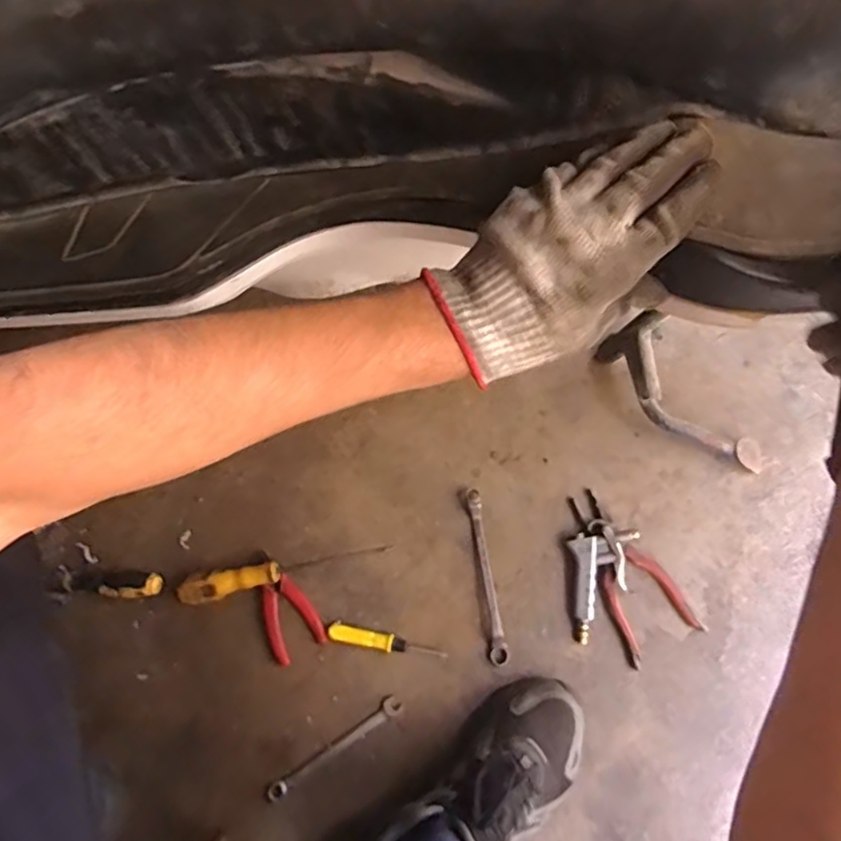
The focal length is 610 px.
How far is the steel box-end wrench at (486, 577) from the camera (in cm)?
71.9
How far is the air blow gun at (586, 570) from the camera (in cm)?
69.7
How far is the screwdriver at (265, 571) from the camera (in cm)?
71.5
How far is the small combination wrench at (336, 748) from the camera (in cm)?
66.5
